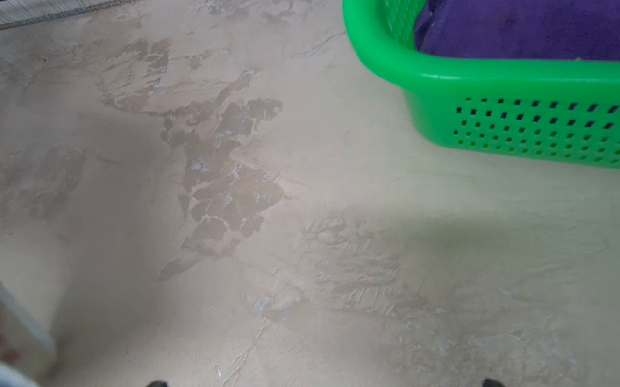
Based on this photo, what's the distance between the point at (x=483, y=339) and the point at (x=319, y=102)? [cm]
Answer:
The distance from the point at (x=483, y=339) to the point at (x=319, y=102) is 21 cm.
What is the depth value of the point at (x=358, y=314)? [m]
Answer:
The point at (x=358, y=314) appears at a camera distance of 0.19 m.
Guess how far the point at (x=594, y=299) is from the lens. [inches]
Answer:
The distance from the camera to the point at (x=594, y=299) is 6 in.
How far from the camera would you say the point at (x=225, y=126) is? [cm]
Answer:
From the lens, the point at (x=225, y=126) is about 30 cm away.
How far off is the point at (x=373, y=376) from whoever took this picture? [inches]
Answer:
The depth of the point at (x=373, y=376) is 7 in.
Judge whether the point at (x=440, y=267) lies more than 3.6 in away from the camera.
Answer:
Yes.
